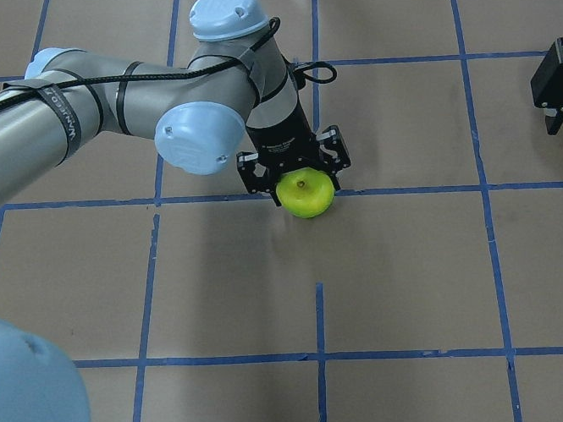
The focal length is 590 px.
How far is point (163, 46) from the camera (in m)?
1.018
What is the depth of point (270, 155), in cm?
73.0
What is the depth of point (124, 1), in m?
1.060
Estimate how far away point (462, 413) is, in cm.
74.7
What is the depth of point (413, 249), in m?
0.838
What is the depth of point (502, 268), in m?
0.826
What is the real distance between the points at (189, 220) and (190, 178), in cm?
7.1
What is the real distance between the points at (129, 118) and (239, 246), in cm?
33.0
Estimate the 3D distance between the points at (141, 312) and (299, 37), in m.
0.517
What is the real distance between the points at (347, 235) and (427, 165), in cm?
16.7
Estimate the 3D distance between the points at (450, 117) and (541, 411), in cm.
44.1
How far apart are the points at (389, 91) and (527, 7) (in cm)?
29.1
